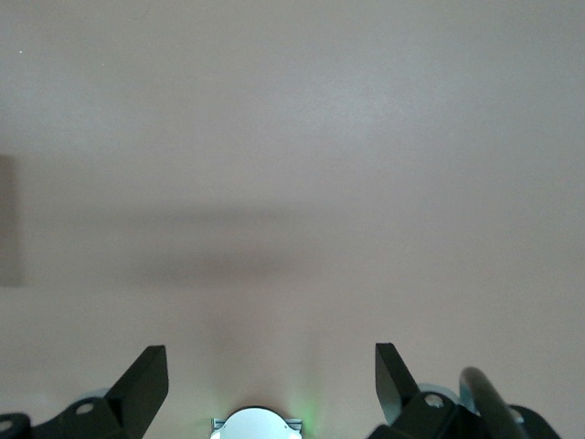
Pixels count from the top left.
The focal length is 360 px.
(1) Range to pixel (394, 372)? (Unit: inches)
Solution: about 4.9 inches
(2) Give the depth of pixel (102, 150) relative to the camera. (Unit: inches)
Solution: about 24.7 inches
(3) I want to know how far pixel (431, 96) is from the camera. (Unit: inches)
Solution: about 23.5 inches
